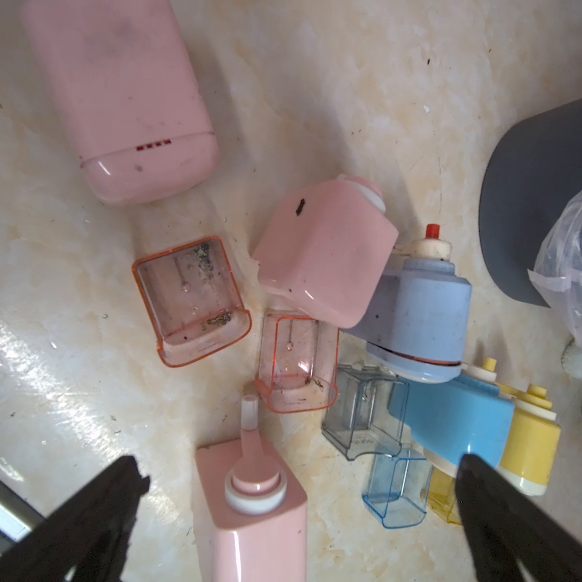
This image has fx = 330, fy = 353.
1. Distance the end effector must still advance to draw even with the upright pink sharpener at (x=250, y=524)? Answer in a sentence.
The forward offset of the upright pink sharpener at (x=250, y=524) from the gripper's fingertips along the gripper's pointing direction is 0.037m.
2. Is the upright pink sharpener at (x=250, y=524) located on the left relative to the gripper in this image?
Yes
3. Seen from my wrist camera, is the upright pink sharpener at (x=250, y=524) above or below my line, and how far? Answer in a sentence.
The up/down move of the end effector in its own frame that lines it up with the upright pink sharpener at (x=250, y=524) is 0.090m down.
